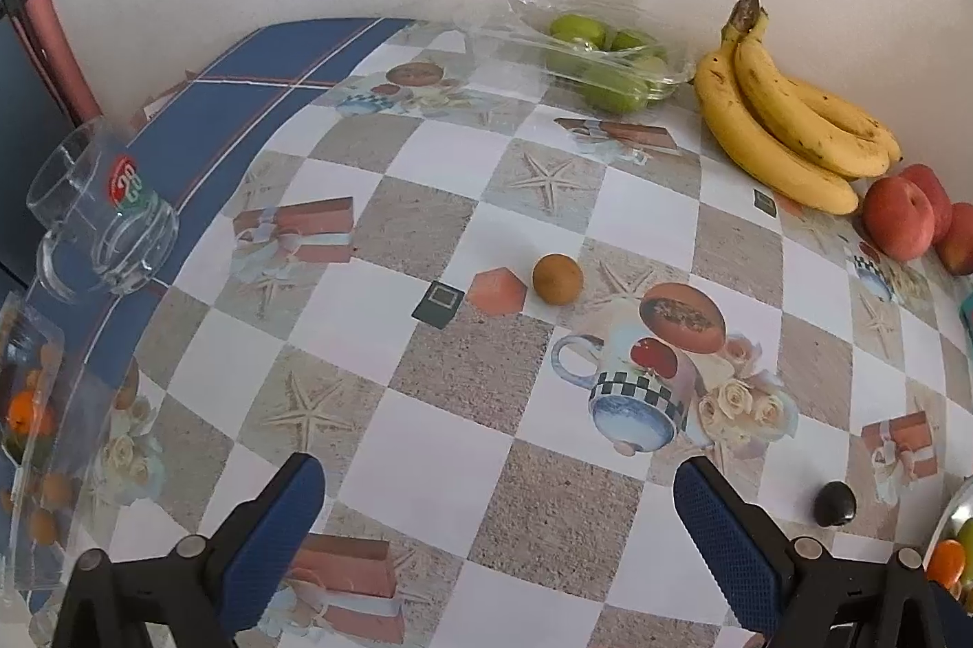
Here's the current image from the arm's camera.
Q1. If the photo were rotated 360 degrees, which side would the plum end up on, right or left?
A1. right

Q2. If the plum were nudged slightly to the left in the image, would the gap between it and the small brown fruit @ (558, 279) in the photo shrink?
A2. yes

